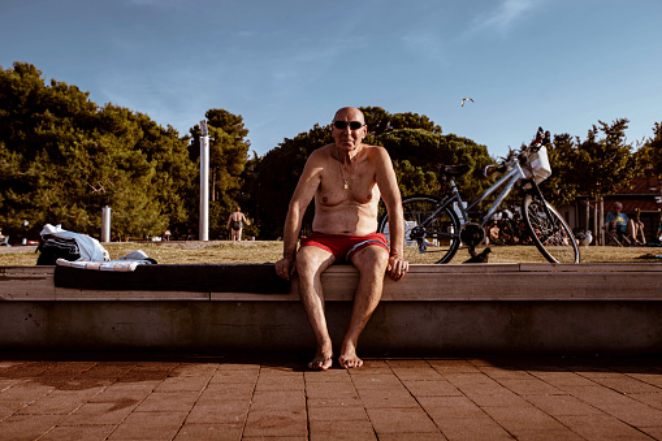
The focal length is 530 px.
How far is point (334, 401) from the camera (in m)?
2.566
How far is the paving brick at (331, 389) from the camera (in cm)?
278.9
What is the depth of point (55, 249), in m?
4.387
